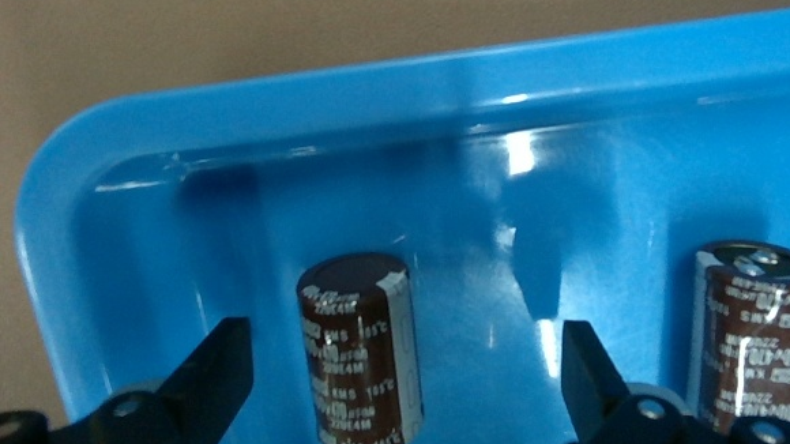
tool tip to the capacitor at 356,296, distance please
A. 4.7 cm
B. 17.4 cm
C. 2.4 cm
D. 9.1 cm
A
